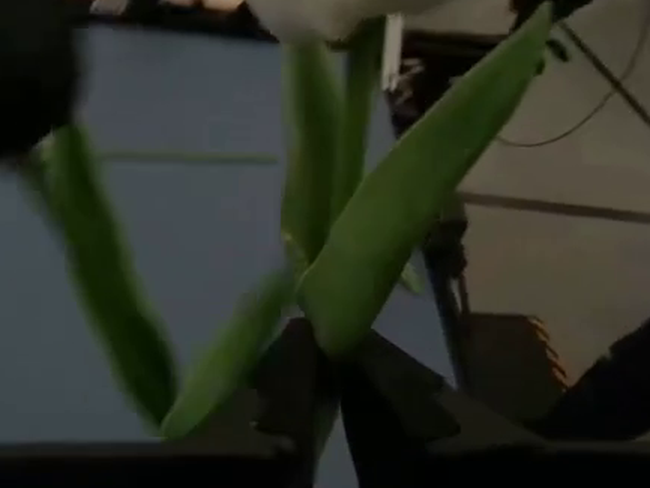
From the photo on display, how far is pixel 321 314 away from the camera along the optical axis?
0.10 meters

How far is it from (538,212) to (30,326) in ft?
6.65

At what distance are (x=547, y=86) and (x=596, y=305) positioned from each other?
162.9 centimetres

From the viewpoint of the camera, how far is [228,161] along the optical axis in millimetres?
537

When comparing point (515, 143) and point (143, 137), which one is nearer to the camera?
point (143, 137)

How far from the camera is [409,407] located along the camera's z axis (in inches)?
2.59

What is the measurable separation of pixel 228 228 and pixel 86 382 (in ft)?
0.63

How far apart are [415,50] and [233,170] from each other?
0.42 m

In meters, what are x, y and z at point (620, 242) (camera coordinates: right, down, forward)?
(1.162, -0.004, 2.014)

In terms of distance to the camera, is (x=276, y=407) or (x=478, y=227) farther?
(x=478, y=227)

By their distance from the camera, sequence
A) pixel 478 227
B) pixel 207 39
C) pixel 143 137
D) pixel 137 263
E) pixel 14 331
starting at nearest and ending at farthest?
pixel 14 331 < pixel 137 263 < pixel 143 137 < pixel 207 39 < pixel 478 227

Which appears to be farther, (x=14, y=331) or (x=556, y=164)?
(x=556, y=164)

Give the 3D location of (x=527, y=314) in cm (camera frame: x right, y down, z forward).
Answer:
(66.0, 23.3, 164.7)

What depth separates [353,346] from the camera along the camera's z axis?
0.09 metres

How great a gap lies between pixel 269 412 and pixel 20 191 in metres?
0.49

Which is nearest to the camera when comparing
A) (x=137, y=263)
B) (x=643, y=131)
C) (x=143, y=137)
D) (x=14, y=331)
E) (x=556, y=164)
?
(x=14, y=331)

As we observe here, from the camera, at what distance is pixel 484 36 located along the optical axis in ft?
2.83

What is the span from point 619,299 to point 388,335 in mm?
1691

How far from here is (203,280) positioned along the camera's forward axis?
41.5 centimetres

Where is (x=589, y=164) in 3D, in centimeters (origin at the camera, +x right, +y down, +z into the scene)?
(122.9, -37.1, 238.3)

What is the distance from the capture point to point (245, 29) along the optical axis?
764 millimetres

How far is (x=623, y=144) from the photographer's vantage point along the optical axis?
2.56 meters

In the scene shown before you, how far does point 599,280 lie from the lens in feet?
6.03
